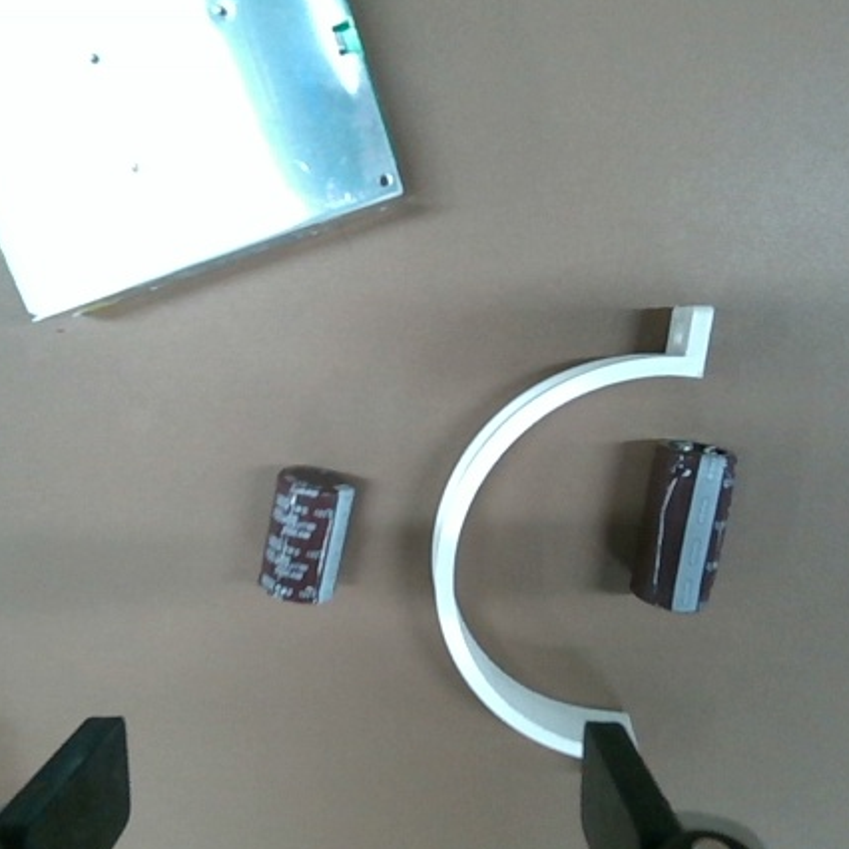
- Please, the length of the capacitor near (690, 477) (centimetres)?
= 6
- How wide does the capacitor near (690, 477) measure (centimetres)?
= 3
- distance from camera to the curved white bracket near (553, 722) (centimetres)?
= 32
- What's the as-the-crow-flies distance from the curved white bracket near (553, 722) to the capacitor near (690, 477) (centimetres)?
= 12
